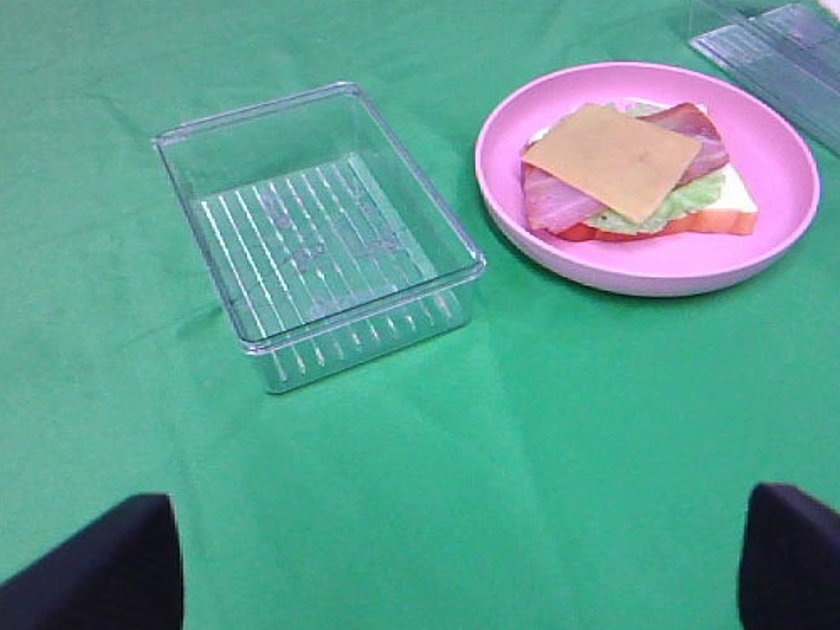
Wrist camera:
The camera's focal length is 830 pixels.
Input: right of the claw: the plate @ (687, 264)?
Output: Yes
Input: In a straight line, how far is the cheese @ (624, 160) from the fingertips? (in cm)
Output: Around 43.4 centimeters to the cheese @ (624, 160).
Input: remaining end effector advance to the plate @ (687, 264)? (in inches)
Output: About 14.8 inches.
